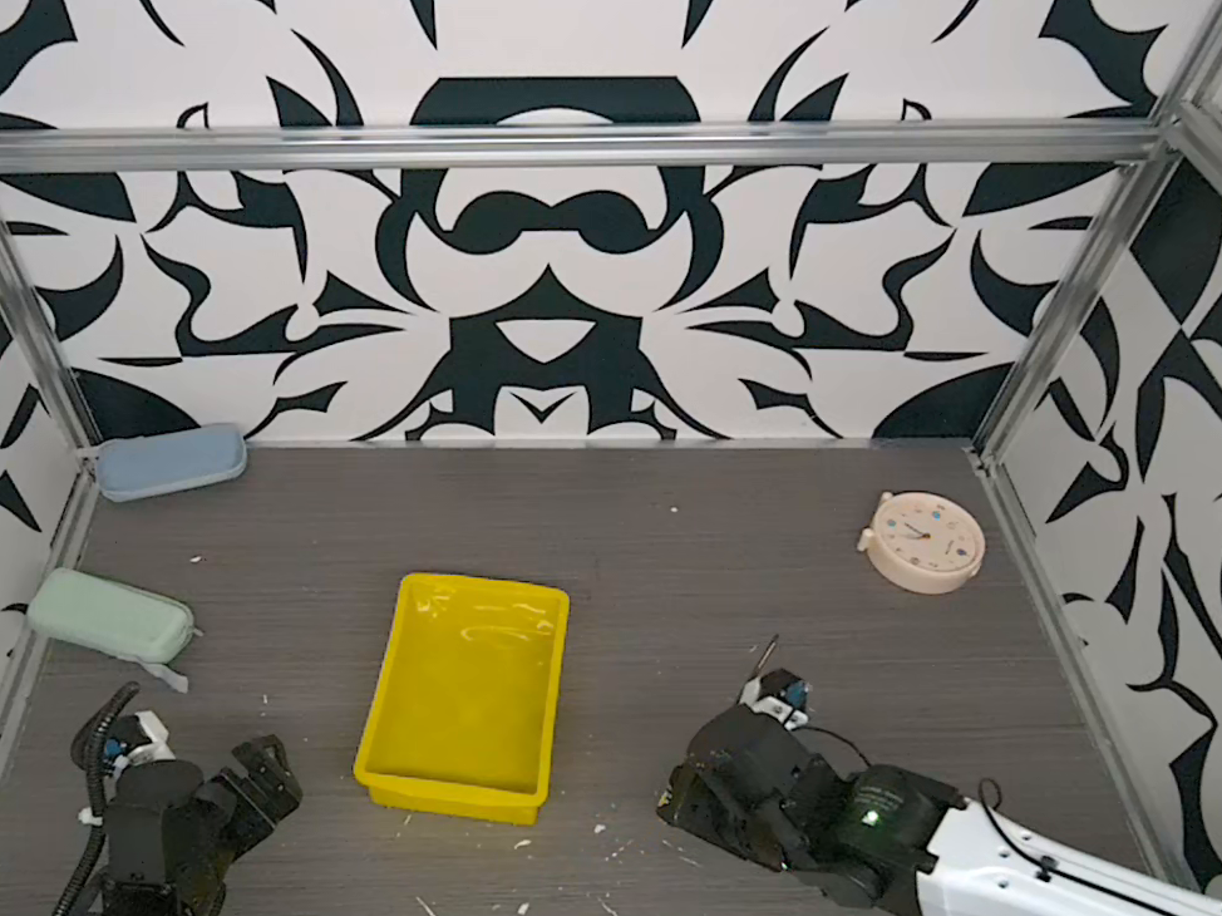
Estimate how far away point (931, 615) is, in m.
1.07
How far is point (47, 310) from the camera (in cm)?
111.8
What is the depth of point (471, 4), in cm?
86.9
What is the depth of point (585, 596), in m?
1.09
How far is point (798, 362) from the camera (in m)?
1.19
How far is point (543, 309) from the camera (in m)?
1.12
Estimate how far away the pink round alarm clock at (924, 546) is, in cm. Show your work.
Edge pixels: (874, 516), (975, 576)
Physical size: about 12.8 cm
Size in the image = sqrt((975 - 874)^2 + (576 - 516)^2) = 117 px
Focal length: about 950 px
Distance from the camera = focal length * physical size / size in the image = 950 * 12.8 / 117 = 103.9 cm
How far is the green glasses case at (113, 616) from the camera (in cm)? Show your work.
Edge pixels: (34, 596), (192, 635)
Physical size: about 18.8 cm
Size in the image = sqrt((192 - 34)^2 + (635 - 596)^2) = 163 px
Distance from the camera = focal length * physical size / size in the image = 950 * 18.8 / 163 = 109.6 cm
